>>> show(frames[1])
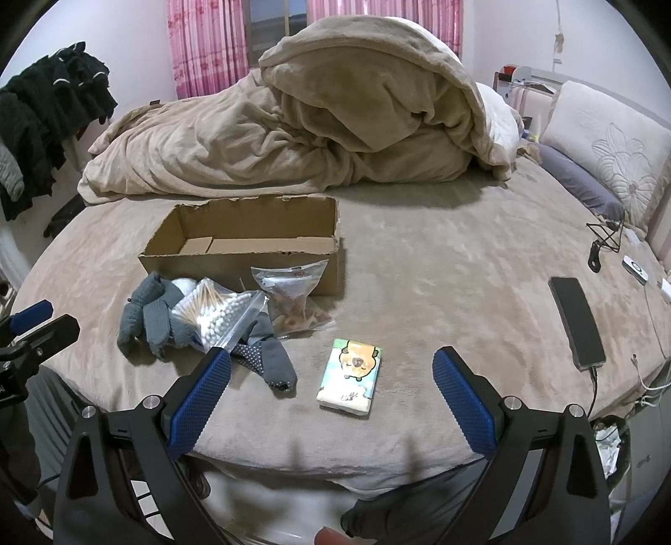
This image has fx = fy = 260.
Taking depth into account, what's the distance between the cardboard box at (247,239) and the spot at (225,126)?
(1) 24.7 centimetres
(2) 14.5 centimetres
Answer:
1
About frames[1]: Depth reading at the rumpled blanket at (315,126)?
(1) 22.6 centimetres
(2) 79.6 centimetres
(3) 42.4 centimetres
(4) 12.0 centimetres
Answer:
3
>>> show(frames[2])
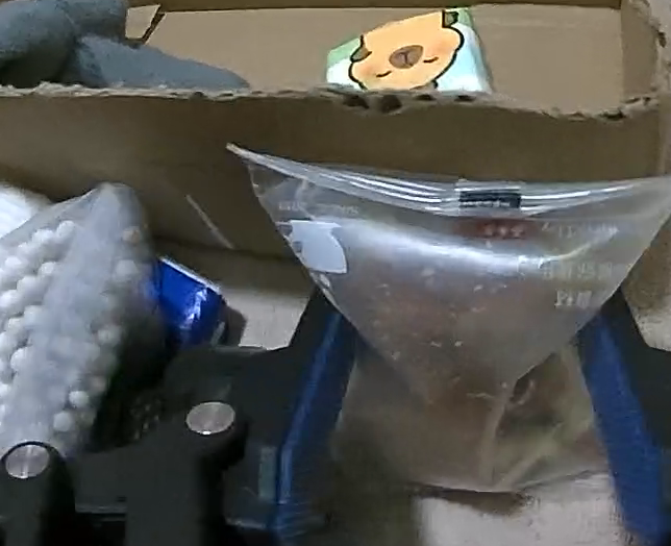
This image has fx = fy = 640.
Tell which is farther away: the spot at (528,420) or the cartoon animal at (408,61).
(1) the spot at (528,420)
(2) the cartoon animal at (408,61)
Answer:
2
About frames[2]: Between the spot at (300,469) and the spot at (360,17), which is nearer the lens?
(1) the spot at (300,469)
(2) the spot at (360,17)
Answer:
1
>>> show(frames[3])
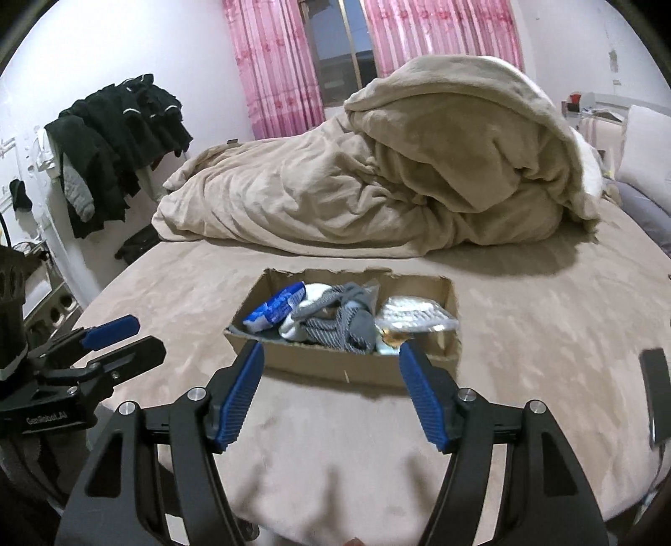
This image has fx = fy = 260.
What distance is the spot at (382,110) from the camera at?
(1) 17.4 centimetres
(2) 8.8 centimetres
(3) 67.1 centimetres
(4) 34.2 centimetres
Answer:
4
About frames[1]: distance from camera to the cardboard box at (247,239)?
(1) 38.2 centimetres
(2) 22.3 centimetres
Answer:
1
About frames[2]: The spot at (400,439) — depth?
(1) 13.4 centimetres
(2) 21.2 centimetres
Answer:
1
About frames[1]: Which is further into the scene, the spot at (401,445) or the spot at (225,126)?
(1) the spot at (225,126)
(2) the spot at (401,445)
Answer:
1
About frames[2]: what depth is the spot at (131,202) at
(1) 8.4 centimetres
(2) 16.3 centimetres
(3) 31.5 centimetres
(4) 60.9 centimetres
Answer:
2
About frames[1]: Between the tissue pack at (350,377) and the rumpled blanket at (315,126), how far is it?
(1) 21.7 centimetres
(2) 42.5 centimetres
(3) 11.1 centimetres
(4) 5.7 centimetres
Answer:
2
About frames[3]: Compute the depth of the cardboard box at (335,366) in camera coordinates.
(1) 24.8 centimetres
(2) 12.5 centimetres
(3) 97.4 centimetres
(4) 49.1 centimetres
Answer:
1
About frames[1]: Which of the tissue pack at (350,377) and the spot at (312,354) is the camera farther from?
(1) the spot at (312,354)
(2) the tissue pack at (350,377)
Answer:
1
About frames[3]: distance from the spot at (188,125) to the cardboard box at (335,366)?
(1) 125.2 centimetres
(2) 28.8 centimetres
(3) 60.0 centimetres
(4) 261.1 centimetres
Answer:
4
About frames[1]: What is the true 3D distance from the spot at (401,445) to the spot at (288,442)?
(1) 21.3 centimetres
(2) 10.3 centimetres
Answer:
2
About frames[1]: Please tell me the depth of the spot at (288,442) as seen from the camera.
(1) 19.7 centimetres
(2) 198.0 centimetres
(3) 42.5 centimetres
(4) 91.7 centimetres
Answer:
1
